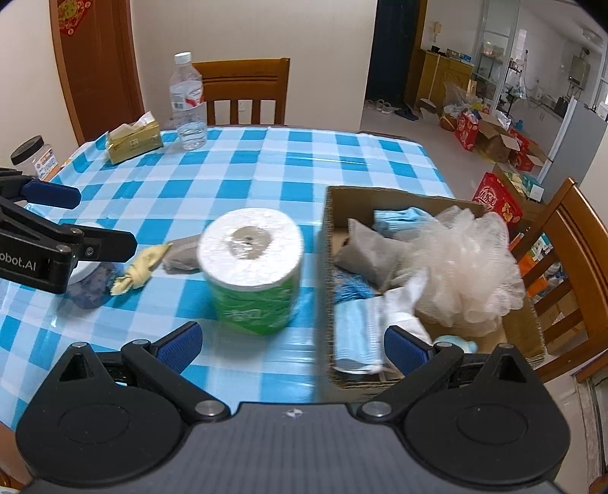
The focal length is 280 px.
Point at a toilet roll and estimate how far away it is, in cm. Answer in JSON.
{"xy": [252, 266], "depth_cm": 23.9}
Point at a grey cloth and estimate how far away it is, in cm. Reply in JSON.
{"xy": [182, 255], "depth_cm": 34.9}
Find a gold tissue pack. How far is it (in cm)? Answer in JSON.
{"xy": [133, 139], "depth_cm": 52.0}
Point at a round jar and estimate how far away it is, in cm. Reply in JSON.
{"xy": [91, 281], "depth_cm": 27.9}
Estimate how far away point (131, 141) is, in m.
0.522
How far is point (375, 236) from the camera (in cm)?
33.0
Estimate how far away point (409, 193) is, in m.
0.354
